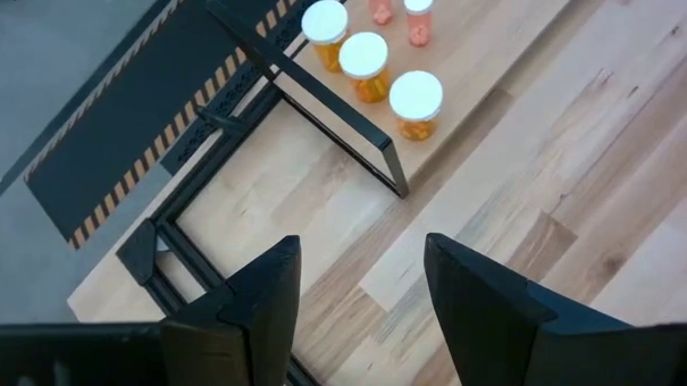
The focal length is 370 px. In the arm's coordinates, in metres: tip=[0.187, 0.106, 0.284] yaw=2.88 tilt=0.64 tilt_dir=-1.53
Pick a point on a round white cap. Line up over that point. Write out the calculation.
Round white cap: at (417, 89)
Going straight down, the gripper lands at: (400, 276)
Error right in the image ~ 0.027 m
Error up in the image ~ 0.154 m
Image right, in the arm's axes = (cos(yaw), sin(yaw)) = (cos(2.88), sin(2.88)) = (-0.966, 0.259)
Image up, in the arm's axes = (-sin(yaw), cos(yaw)) = (-0.259, -0.966)
Move = error right * image right + error up * image up = 0.027 * (-0.966, 0.259) + 0.154 * (-0.259, -0.966) = (-0.066, -0.142) m
Target = tip + move = (0.187, 0.106) + (-0.066, -0.142) = (0.121, -0.036) m
Distance to move = sqrt((-0.066)**2 + (-0.142)**2) = 0.157 m
Lined up before moving (within 0.02 m)? 0.157 >= 0.02, so no
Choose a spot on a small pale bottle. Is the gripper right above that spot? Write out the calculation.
Small pale bottle: at (411, 1)
Going straight down, the gripper lands at: (400, 276)
Error right in the image ~ 0.028 m
Error up in the image ~ 0.244 m
Image right, in the arm's axes = (cos(yaw), sin(yaw)) = (cos(2.88), sin(2.88)) = (-0.966, 0.259)
Image up, in the arm's axes = (-sin(yaw), cos(yaw)) = (-0.259, -0.966)
Move = error right * image right + error up * image up = 0.028 * (-0.966, 0.259) + 0.244 * (-0.259, -0.966) = (-0.090, -0.228) m
Target = tip + move = (0.187, 0.106) + (-0.090, -0.228) = (0.097, -0.122) m
Distance to move = sqrt((-0.090)**2 + (-0.228)**2) = 0.245 m
Lined up (within 0.02 m)? 0.245 >= 0.02, so no
